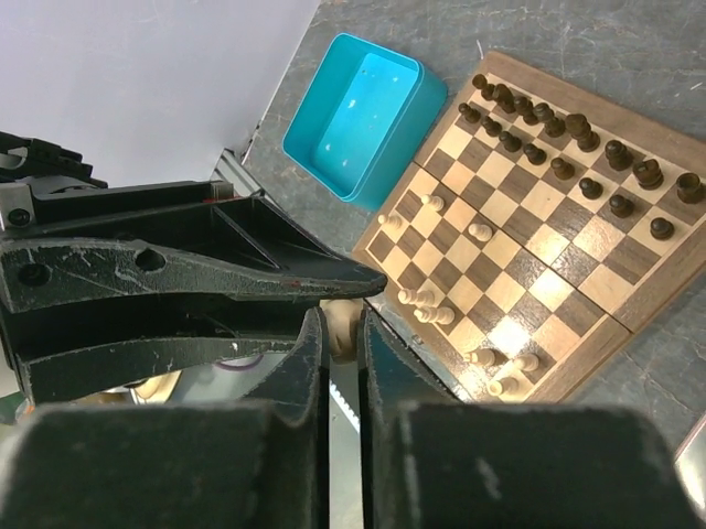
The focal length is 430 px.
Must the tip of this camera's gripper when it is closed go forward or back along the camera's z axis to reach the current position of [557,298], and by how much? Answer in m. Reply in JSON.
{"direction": "forward", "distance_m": 0.231}

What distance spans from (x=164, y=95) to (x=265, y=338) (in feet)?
2.386

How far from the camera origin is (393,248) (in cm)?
51.2

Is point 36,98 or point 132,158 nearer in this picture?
point 36,98

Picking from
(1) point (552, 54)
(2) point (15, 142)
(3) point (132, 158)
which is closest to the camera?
(2) point (15, 142)

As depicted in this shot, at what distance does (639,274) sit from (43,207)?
0.390m

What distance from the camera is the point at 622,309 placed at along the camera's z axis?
345 millimetres

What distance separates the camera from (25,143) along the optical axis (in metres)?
0.258

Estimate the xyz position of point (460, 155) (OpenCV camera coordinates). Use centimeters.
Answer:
(11.9, -11.9, 46.7)

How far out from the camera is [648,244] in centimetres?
34.0

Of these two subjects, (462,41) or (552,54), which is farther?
(462,41)

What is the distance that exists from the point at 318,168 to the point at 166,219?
1.664 ft

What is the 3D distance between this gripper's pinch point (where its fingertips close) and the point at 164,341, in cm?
6.6

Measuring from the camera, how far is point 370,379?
0.089 metres

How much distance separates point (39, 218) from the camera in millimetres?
147

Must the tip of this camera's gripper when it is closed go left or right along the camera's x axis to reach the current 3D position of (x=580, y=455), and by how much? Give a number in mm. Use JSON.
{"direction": "right", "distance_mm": 19}

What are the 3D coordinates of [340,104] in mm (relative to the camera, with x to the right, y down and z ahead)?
(-16, -242, 647)

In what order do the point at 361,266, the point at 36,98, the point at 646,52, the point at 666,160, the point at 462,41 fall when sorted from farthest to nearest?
the point at 36,98 → the point at 462,41 → the point at 646,52 → the point at 666,160 → the point at 361,266

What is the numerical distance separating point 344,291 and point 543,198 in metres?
0.316

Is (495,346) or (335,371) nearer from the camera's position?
(495,346)

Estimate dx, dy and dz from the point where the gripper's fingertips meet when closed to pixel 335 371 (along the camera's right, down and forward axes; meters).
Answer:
(-0.018, 0.123, 0.422)

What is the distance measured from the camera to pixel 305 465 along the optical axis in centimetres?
5.8

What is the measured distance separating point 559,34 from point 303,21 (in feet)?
1.541

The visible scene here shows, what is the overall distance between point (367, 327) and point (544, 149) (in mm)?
360

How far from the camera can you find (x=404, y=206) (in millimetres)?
509

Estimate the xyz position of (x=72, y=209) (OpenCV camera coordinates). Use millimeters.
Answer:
(-102, -20, 157)

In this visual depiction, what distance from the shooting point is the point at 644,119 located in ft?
1.165
